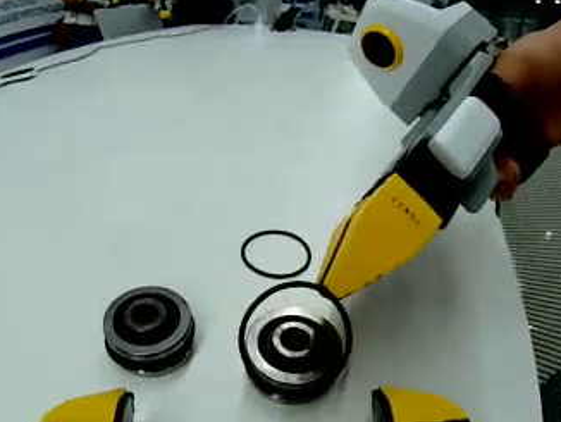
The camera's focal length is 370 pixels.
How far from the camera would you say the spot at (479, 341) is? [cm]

About 17.4 cm from the camera.

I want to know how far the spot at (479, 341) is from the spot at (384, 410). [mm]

115 mm

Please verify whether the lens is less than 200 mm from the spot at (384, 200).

Yes.

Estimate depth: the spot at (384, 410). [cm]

Around 9.4 cm.

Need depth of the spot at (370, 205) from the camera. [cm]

12.8 cm, roughly.

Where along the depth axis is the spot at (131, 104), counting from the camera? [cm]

Its depth is about 47.0 cm.

